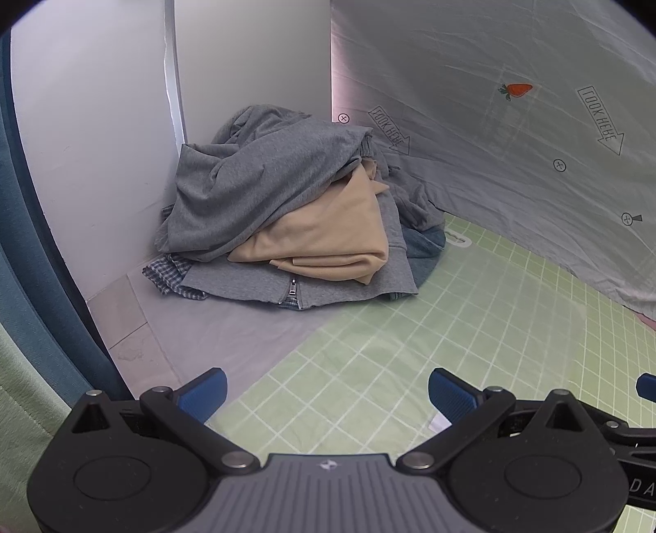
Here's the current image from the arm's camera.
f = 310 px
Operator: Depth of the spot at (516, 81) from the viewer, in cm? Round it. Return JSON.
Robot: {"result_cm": 39}
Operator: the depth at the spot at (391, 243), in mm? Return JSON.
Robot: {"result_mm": 457}
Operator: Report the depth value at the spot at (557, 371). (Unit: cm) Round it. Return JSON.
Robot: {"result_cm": 34}
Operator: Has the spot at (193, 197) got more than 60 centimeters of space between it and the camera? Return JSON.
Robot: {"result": false}
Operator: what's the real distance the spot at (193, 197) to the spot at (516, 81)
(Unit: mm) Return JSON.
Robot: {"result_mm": 630}
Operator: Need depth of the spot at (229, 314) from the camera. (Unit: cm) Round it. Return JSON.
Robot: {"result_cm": 41}
